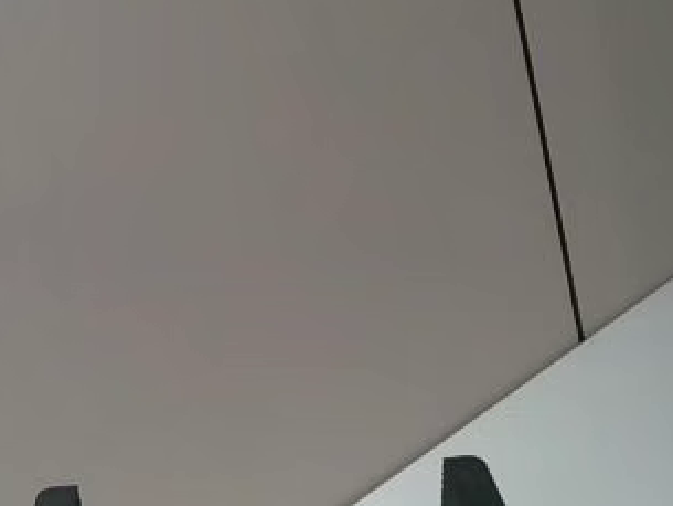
How far away does pixel (x=413, y=319) sit from the point where this was shot?
447 mm.

Report the depth value at pixel (x=351, y=473).
437 mm.

How far does pixel (x=449, y=211) lie from the point of view of this shot?
452 mm.

Range to pixel (x=345, y=155)?
407 mm.

I wonder if pixel (x=239, y=175) is further away from the camera than pixel (x=614, y=138). True or false?
False.

